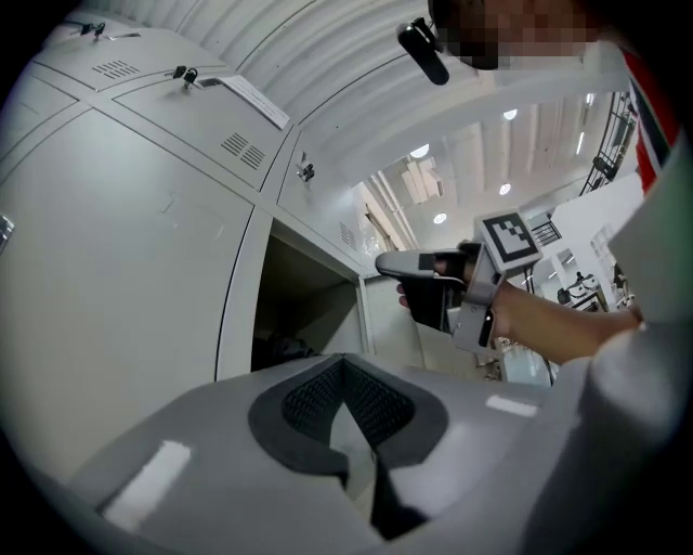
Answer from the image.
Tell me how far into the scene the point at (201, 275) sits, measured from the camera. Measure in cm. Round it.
About 12cm.
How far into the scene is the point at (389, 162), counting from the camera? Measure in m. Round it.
About 1.34m.
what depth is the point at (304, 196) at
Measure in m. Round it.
About 0.30m.
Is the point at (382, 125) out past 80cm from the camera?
Yes.
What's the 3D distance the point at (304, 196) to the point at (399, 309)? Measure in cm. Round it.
About 31cm.
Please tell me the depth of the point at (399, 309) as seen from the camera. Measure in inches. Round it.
About 13in.
